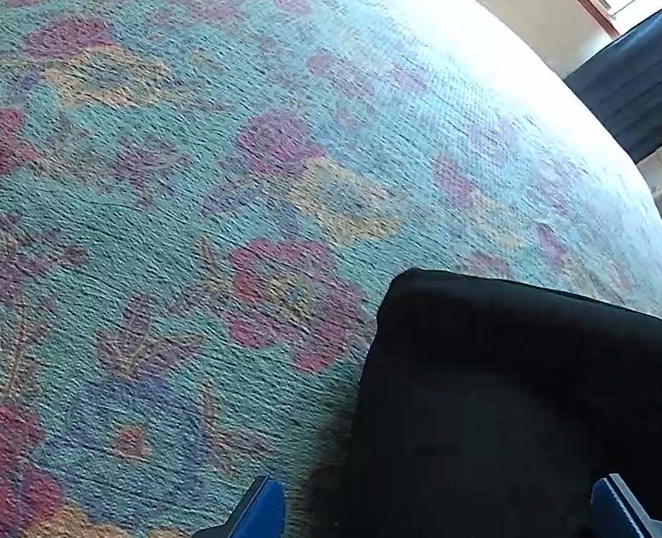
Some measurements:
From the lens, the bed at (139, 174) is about 18 cm away.
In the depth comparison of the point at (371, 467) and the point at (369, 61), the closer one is the point at (371, 467).
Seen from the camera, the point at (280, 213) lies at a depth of 22 cm.
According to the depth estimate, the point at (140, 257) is 16 cm from the camera.
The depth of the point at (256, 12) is 33 cm.
